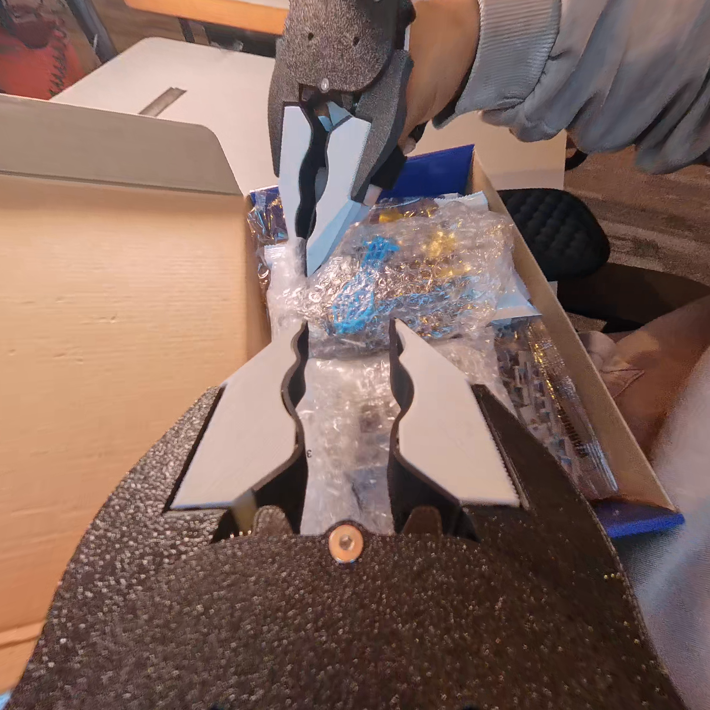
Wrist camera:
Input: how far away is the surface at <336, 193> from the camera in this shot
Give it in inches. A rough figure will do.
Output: 7 inches
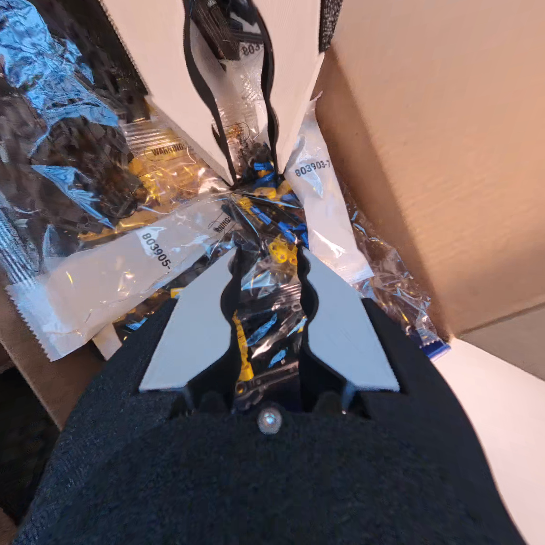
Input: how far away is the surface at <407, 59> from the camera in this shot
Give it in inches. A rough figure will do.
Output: 5 inches
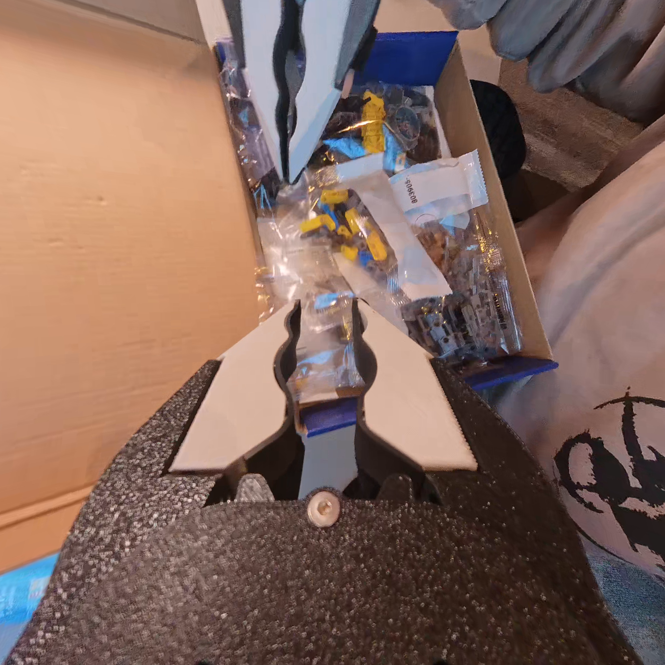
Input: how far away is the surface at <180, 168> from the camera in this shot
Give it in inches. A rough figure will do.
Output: 8 inches
